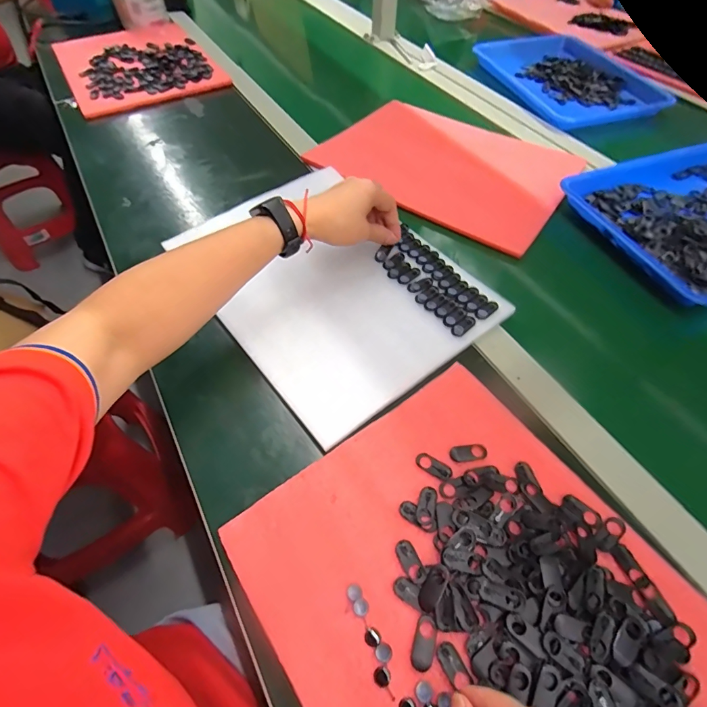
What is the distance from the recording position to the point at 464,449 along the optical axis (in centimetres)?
35.5

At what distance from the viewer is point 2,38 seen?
118.6 centimetres

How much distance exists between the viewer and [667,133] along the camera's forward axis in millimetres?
761

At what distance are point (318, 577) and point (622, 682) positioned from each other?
207 millimetres

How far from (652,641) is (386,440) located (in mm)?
227

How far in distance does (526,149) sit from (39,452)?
0.73 metres

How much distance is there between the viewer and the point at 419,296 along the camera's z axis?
0.46 meters

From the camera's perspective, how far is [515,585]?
0.935 ft

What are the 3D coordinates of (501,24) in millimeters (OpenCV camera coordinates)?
(381, -843, 1049)

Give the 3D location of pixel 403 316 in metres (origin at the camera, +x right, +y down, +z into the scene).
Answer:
(0.055, -0.040, 0.444)

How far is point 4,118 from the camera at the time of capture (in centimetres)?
123.7

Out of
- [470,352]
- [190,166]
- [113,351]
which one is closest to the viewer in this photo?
[113,351]

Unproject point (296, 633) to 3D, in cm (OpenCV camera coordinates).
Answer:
(-3.9, 19.3, 28.3)

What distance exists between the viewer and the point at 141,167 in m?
0.63

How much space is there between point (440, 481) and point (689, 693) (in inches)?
7.84

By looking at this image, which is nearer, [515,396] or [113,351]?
[113,351]

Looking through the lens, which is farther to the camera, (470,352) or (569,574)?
(470,352)

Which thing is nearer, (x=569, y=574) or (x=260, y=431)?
(x=569, y=574)

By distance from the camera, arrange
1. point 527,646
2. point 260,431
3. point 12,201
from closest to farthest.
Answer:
1. point 527,646
2. point 260,431
3. point 12,201

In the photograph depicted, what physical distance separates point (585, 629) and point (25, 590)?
0.33 metres

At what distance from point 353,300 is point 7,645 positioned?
36.7cm

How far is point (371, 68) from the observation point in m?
1.37

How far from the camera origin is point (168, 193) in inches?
23.39
